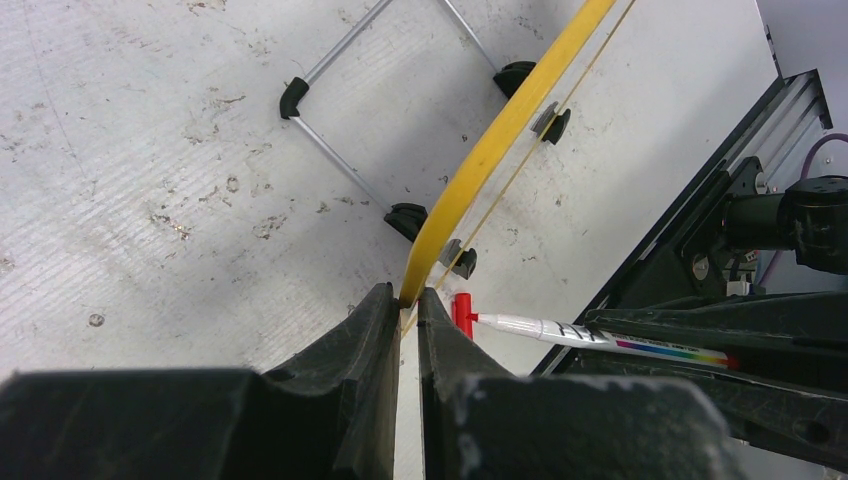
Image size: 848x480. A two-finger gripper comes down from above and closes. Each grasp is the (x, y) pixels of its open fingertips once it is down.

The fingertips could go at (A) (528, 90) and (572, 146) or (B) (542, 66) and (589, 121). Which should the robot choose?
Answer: A

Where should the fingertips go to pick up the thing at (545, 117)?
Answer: [[526, 90], [573, 148]]

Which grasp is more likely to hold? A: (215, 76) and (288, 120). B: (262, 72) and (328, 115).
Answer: B

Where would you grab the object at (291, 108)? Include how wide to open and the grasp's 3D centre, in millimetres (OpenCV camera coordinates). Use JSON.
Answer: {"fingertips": [[264, 81], [322, 108]], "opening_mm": 37, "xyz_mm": [-78, -92, 264]}

